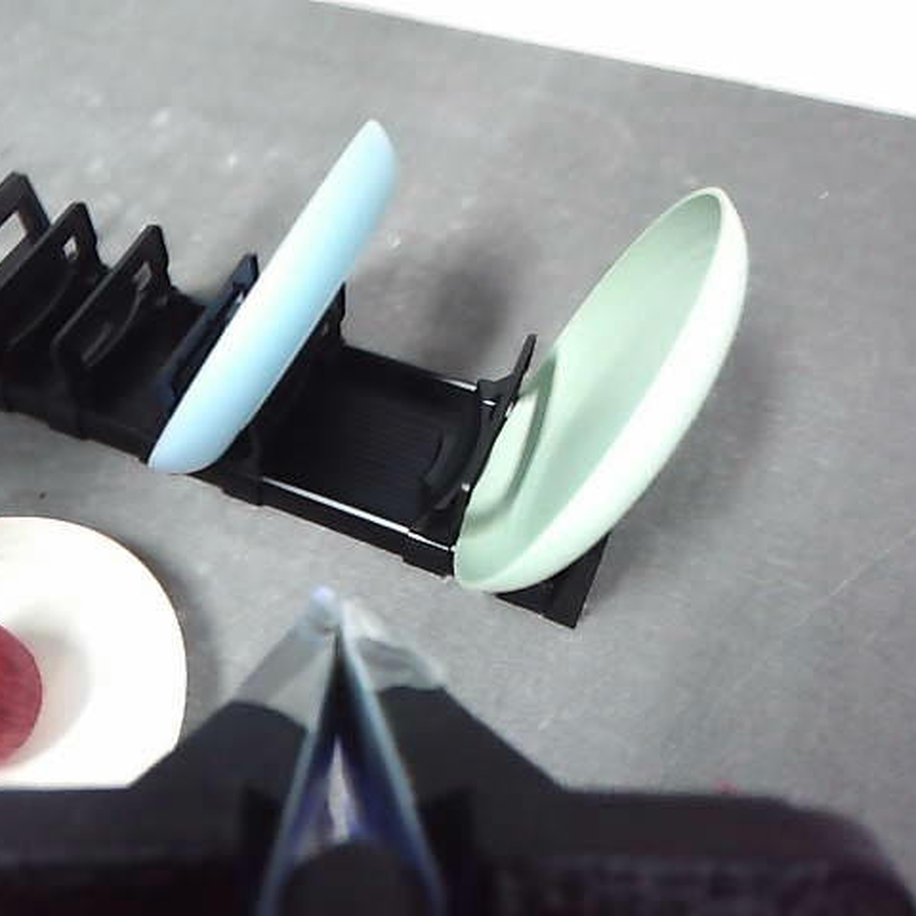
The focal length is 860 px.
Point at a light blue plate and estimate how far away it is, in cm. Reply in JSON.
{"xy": [268, 333], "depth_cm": 33.4}
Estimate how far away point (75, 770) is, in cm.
39.5
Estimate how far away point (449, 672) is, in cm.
41.7
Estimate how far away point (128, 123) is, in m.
0.680
